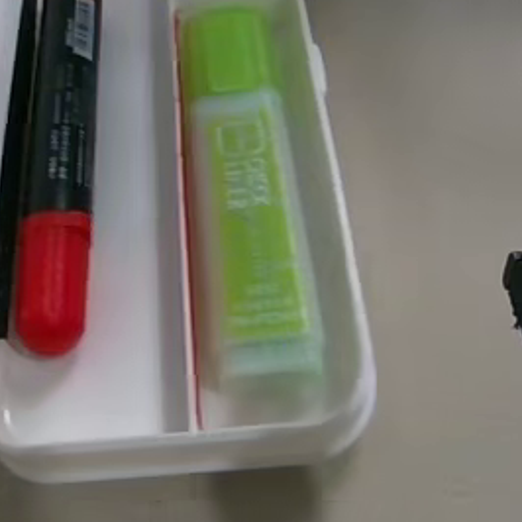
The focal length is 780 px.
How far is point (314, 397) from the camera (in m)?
0.156
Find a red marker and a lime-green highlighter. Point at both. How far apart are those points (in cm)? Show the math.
Red marker: at (53, 242), depth ~ 17.5 cm
Lime-green highlighter: at (260, 326), depth ~ 16.2 cm
Offset across the image ~ 4.8 cm
Depth offset = 17.5 - 16.2 = 1.3 cm
Total distance = sqrt(offset across the image**2 + depth offset**2) = sqrt(4.8**2 + 1.3**2) = 5.0 cm
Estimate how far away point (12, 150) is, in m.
0.198
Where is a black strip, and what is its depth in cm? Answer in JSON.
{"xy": [24, 61], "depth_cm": 21.8}
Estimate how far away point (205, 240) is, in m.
0.179
